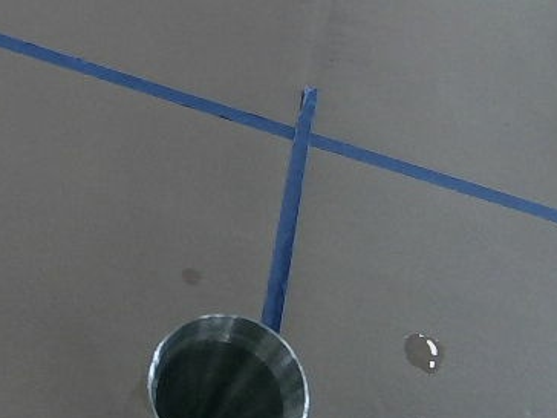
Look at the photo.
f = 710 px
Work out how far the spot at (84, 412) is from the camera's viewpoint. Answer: ~0.298 m
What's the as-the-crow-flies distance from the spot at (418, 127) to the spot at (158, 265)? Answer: ~0.200 m
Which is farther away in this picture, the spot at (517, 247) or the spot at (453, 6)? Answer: The spot at (453, 6)
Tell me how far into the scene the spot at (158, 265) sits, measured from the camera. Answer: ~0.351 m
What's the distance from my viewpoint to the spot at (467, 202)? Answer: ~0.436 m
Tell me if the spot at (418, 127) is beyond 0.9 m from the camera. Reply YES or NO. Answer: NO
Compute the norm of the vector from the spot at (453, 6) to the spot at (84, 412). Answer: ~0.400 m
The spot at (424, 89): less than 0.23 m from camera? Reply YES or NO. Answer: NO
